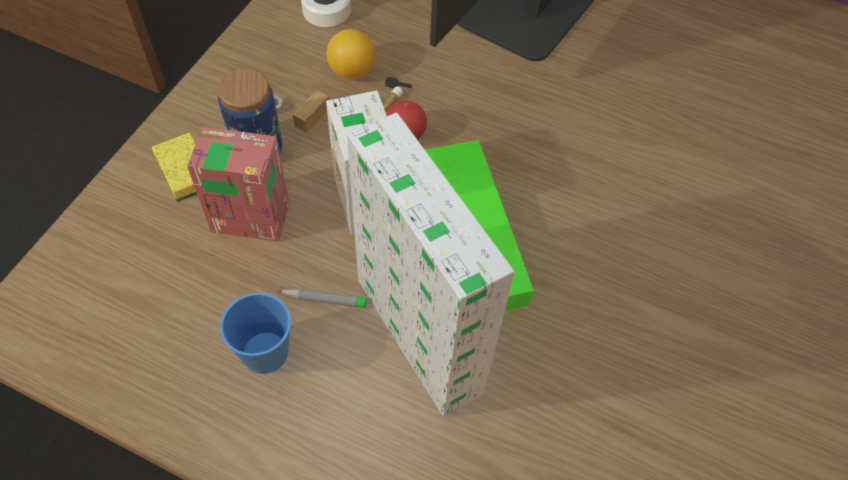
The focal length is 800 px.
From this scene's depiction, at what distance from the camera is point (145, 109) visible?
7.544 feet

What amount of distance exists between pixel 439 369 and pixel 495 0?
71.2cm

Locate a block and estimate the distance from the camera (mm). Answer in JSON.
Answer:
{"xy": [311, 111], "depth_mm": 1161}

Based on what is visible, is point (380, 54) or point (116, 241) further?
point (380, 54)

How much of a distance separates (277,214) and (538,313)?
362mm

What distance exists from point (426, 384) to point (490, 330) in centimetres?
18.5

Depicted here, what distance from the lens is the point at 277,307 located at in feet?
3.103

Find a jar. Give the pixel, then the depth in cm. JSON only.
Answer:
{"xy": [248, 104], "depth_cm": 103.1}

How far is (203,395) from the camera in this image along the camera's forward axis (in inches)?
37.62

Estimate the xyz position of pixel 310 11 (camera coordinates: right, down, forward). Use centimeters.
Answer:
(-18.0, -36.3, 126.9)

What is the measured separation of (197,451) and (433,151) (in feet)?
1.628

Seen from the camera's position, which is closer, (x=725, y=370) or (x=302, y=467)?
(x=302, y=467)

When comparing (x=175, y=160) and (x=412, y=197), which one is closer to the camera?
(x=412, y=197)

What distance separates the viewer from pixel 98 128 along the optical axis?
225.7 centimetres

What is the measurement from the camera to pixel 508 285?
732 millimetres

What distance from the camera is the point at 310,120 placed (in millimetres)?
1165

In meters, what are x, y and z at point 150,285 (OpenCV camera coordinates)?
(-0.353, 0.059, 1.032)

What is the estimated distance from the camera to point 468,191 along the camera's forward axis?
3.533ft

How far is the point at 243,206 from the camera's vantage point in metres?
1.011
